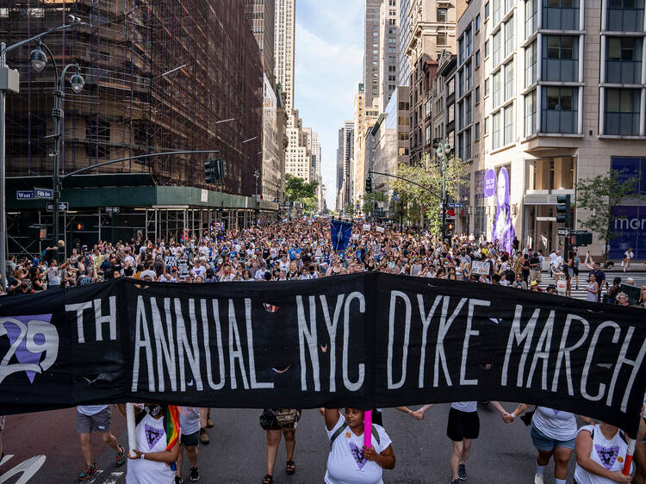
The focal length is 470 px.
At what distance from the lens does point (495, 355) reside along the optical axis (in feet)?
13.9

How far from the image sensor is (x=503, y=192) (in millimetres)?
34625

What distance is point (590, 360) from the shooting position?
4.20m

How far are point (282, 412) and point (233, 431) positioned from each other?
6.70 ft

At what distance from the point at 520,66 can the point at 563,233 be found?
24.0 meters

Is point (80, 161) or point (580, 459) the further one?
point (80, 161)

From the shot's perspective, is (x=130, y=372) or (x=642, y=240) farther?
(x=642, y=240)

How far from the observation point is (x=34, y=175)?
3184 cm

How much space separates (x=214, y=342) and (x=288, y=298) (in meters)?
0.80

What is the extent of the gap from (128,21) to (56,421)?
33.3 meters

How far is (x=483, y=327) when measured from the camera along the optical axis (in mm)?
4238

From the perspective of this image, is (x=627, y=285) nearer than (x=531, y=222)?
Yes

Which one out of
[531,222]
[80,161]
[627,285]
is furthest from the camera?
[531,222]

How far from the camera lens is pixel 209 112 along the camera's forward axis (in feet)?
171

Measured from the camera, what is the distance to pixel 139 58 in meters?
34.7

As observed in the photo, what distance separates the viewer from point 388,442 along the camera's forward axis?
4.18 m

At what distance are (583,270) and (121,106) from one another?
34645mm

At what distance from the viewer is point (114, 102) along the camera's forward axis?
33.8 metres

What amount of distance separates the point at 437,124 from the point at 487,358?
64.4 meters

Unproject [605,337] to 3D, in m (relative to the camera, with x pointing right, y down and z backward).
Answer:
(2.53, 0.85, -4.19)

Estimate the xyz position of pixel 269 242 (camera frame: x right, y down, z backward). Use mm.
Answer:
(-3791, 30, -32938)

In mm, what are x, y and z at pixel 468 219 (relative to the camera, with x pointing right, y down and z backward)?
(15901, -2501, -51250)

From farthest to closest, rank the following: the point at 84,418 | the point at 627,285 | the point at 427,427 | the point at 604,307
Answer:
the point at 627,285, the point at 427,427, the point at 84,418, the point at 604,307
